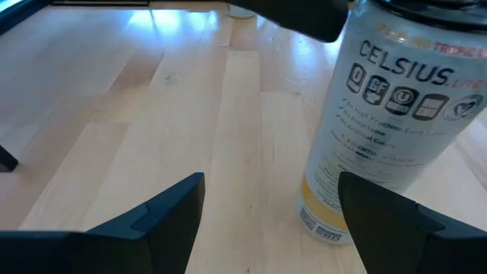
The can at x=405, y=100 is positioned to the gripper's right.
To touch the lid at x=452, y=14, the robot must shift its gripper 53 mm right, 66 mm up and 14 mm back.
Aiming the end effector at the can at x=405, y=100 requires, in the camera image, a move up.
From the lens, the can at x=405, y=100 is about 88 mm away.
